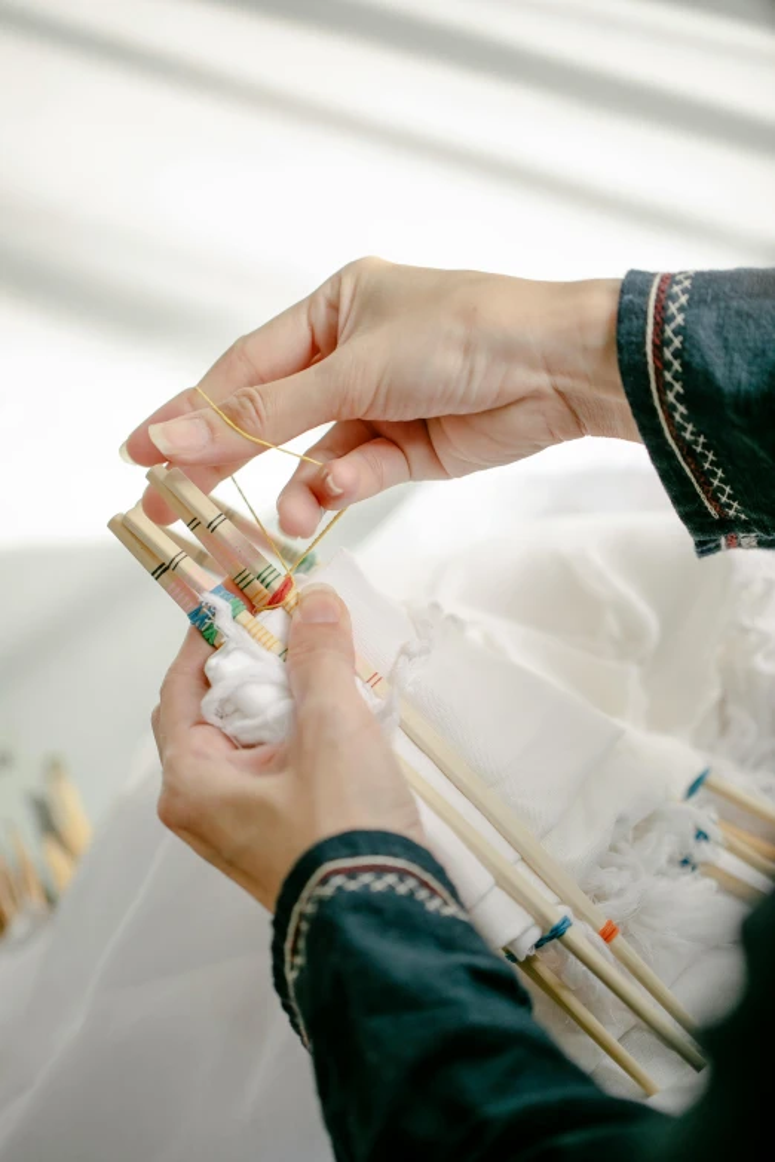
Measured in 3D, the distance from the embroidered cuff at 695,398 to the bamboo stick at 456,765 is 14.9 cm.
